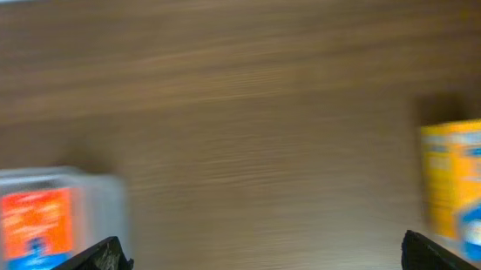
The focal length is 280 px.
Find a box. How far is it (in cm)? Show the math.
Position in the image: (469, 151)
Edges: (466, 121), (479, 260)
Size in pixels = √((479 − 466)² + (260 − 121)²) = 140 px
Real size ≈ 14.1 cm
Distance from the camera = focal length × real size ÷ size in pixels = 280 × 14.1 ÷ 140 = 28.2 cm
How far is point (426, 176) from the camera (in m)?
0.327
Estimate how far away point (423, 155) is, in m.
0.328
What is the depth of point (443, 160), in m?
0.291
